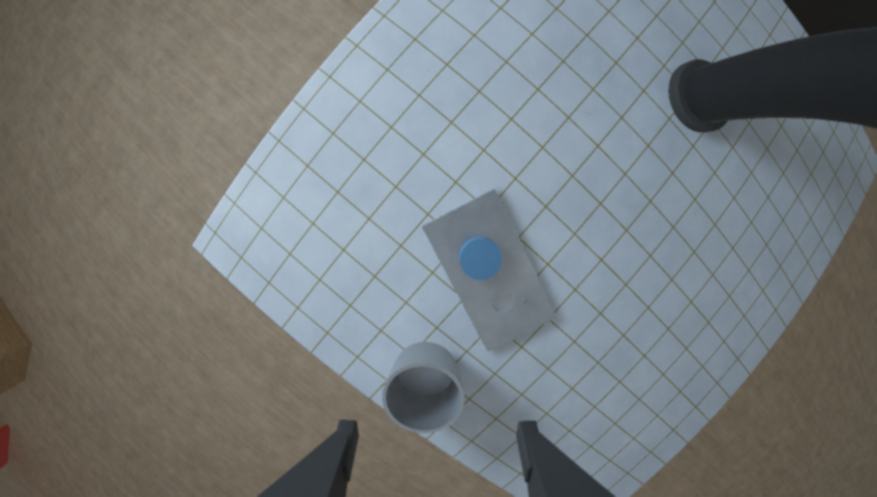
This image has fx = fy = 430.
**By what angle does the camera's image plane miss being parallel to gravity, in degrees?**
80 degrees.

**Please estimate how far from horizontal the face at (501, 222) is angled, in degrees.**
0 degrees.

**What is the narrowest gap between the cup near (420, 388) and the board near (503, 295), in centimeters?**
3.8cm.

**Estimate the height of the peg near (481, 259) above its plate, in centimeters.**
1.5cm.

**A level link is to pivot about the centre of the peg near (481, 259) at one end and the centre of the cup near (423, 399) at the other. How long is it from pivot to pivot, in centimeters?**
15.2cm.

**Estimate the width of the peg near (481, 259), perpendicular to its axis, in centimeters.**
4.5cm.

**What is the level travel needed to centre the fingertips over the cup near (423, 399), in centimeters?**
13.7cm.

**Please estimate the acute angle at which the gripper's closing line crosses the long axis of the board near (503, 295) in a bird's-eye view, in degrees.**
62 degrees.

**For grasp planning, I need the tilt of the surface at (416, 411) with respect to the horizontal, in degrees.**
85 degrees.

